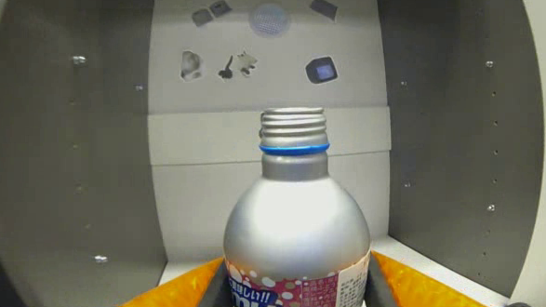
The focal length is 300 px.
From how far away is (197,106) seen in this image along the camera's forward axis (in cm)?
39.0

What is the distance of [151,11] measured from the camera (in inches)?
13.85

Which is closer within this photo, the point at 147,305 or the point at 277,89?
the point at 147,305

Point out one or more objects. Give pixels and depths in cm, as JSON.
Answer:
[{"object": "round pale sticker", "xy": [268, 20], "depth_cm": 39.4}]

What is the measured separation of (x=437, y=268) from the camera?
31.4cm

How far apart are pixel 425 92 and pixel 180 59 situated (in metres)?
0.34

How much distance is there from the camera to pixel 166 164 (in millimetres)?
383

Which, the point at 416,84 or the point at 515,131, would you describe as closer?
the point at 515,131

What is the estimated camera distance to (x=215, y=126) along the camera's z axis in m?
0.39

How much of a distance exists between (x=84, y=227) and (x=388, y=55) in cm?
45.3

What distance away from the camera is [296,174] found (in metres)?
0.11

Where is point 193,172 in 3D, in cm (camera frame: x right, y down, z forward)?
(-10.7, 3.1, 38.9)

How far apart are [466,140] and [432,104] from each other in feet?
0.25

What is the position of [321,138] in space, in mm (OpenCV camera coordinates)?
(19, -7, 114)

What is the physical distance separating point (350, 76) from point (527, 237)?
342 mm

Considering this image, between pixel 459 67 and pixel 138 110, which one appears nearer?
pixel 459 67

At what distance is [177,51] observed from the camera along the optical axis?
1.250ft

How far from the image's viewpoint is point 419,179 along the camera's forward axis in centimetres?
36.1
